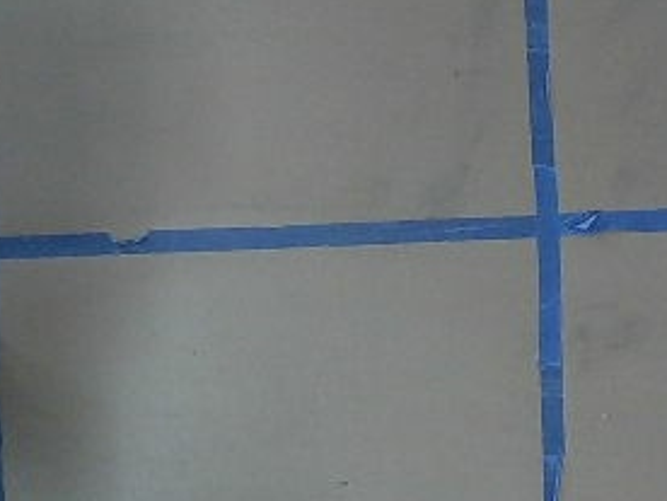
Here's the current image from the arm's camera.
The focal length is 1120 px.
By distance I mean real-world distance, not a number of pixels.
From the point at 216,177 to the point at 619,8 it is 19 cm.
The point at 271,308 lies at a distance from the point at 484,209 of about 10 cm.
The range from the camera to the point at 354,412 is 49 cm.
